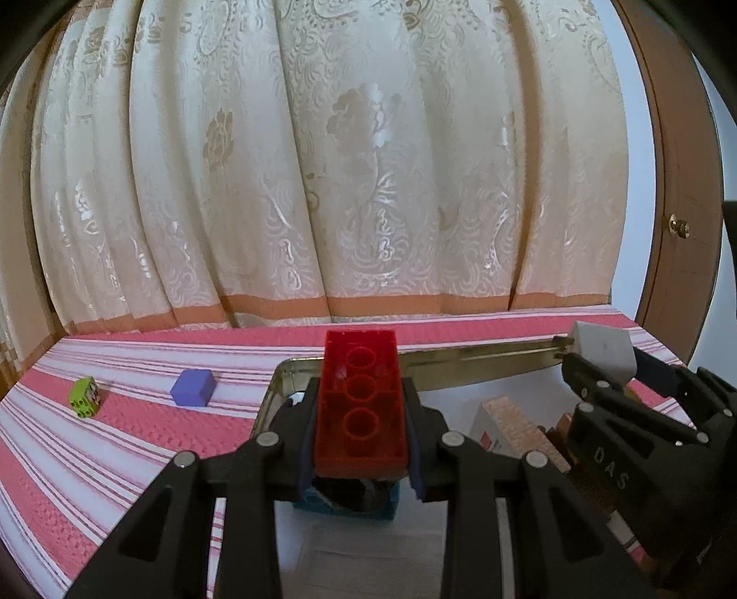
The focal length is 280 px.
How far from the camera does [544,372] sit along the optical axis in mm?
239

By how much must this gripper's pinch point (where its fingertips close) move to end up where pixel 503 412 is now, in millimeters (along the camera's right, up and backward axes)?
(96, -30, -34)

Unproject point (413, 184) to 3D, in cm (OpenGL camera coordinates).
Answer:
(6.2, 15.4, -30.2)

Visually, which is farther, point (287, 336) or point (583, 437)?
point (287, 336)

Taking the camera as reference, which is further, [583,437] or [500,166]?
[500,166]

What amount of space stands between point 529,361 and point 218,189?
42.3 cm

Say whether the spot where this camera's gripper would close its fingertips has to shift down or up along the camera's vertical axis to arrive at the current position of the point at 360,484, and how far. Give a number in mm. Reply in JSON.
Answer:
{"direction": "down", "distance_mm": 46}

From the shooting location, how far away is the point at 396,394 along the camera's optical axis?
0.106m

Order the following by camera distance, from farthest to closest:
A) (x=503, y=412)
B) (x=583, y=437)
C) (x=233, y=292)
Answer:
(x=233, y=292)
(x=503, y=412)
(x=583, y=437)

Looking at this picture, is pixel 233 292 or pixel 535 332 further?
pixel 233 292

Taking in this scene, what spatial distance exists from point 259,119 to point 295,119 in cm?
4.9

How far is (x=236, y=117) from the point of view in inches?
9.71

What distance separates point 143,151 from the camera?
0.236m

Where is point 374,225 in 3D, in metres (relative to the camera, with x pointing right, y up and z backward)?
(0.017, 0.110, -0.331)

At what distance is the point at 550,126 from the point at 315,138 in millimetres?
303

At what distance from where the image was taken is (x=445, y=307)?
39.9cm

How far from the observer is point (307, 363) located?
0.738ft

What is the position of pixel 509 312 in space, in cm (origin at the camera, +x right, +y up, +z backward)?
(22.7, 0.4, -38.9)

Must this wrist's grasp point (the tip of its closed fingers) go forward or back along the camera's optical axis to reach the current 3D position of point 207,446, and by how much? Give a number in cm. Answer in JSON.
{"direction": "forward", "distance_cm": 6.7}

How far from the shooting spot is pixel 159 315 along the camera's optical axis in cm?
36.7

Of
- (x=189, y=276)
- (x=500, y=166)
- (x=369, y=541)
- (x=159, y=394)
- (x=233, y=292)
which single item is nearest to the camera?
(x=369, y=541)

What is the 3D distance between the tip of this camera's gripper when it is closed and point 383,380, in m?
0.021

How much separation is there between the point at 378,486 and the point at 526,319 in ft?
1.177

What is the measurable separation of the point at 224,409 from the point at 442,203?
346 millimetres

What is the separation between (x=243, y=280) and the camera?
0.374m

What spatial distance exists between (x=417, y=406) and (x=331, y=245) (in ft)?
0.934

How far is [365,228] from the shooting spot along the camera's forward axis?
1.097ft
